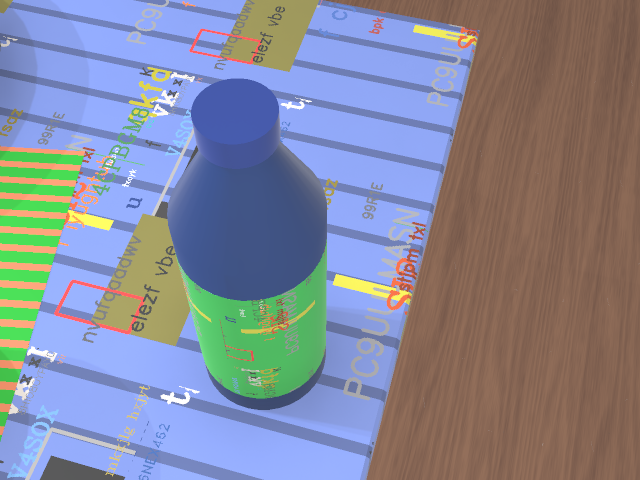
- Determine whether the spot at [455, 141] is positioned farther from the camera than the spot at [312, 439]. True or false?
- true
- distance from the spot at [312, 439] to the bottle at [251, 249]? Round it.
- roughly 0.14 m
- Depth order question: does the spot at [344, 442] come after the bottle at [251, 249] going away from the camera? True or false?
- true
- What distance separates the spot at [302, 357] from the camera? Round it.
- roughly 0.40 m
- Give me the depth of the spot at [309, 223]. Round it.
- roughly 0.32 m
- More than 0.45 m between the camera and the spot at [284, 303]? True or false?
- false
